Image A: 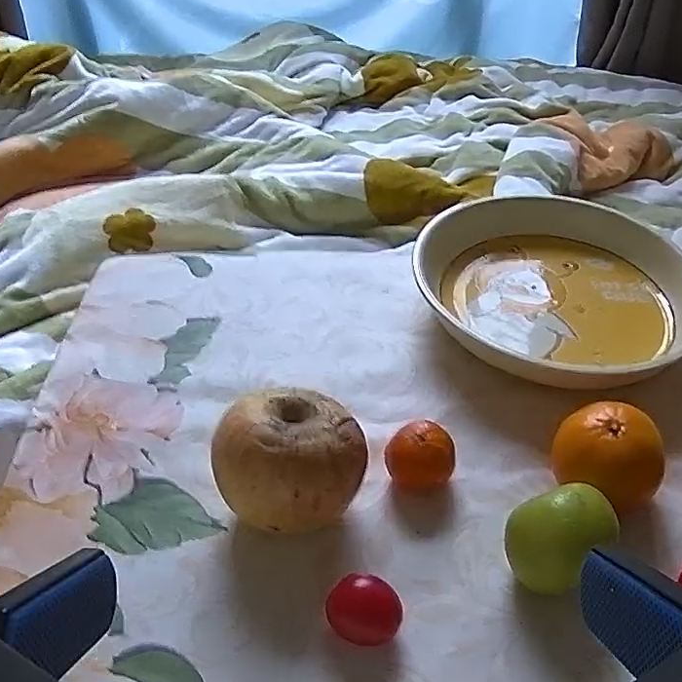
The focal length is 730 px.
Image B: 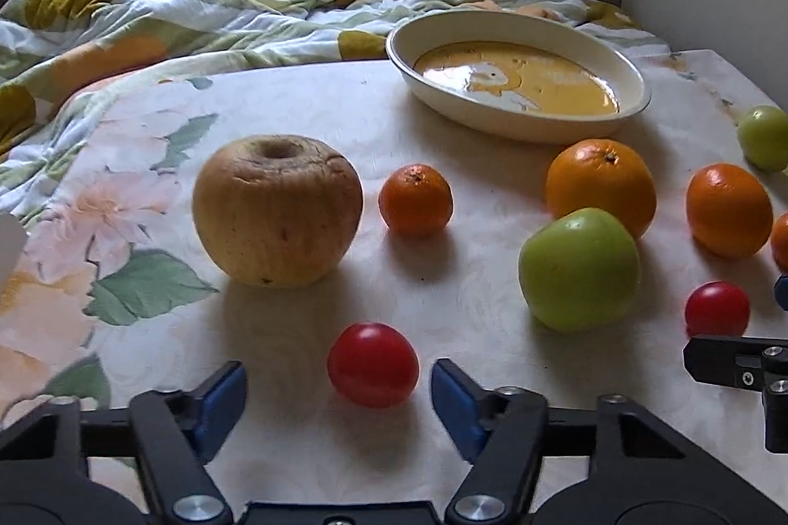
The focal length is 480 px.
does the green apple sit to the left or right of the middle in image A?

right

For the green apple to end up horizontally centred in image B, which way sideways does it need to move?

left

